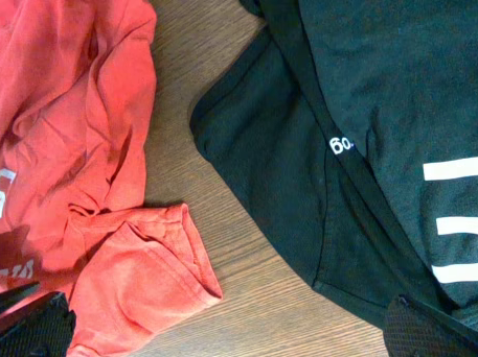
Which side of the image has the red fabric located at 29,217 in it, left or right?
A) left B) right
A
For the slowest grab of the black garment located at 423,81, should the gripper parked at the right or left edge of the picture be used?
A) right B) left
B
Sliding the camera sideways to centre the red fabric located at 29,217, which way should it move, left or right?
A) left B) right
A
